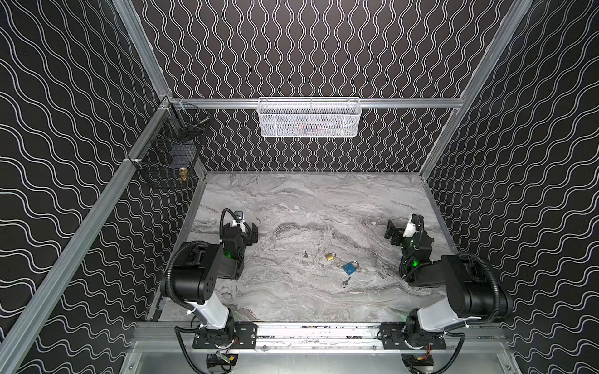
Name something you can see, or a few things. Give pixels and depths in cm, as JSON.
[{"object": "blue padlock", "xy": [351, 268], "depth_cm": 89.9}, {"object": "brass object in basket", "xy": [182, 170], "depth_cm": 82.6}]
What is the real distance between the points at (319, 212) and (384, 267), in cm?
35.8
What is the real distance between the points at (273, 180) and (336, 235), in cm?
43.3
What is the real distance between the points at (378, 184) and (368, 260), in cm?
42.2
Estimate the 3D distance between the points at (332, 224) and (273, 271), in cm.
32.6
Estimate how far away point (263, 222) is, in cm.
103.5
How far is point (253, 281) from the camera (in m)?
0.874
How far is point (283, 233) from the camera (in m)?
1.003
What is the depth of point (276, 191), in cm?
114.8
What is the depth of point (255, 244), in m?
0.969
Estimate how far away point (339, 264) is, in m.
0.915
